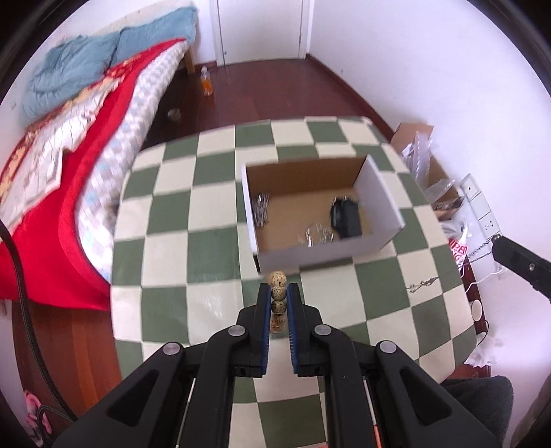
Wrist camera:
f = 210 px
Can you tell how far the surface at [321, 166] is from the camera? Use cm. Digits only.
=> 27.2
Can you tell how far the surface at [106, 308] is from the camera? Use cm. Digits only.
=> 42.1
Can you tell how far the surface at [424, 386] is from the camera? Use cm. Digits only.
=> 4.2
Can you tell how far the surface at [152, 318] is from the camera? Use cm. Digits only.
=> 22.8
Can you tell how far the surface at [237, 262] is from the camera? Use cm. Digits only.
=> 26.7
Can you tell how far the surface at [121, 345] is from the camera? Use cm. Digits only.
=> 20.5
